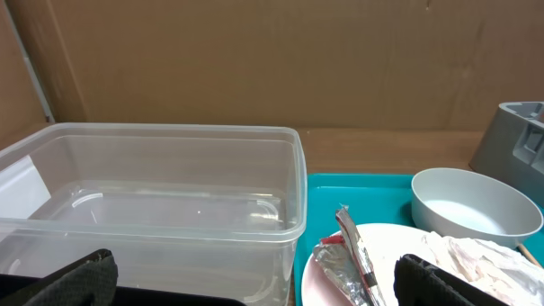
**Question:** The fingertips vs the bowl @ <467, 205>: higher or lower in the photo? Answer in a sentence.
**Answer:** In the photo, the fingertips appear lower than the bowl @ <467, 205>.

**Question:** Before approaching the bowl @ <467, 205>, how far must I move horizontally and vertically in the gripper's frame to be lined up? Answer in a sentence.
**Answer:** In the gripper's own frame, pointing the fingers straight at the bowl @ <467, 205> calls for a shift of 258 millimetres to the right and 131 millimetres down.

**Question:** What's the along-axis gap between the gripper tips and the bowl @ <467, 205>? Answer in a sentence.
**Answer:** The approach-axis offset between the TCP and the bowl @ <467, 205> is 225 millimetres.

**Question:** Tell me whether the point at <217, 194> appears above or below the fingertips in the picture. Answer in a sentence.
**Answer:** In the picture, the point at <217, 194> is above the fingertips.

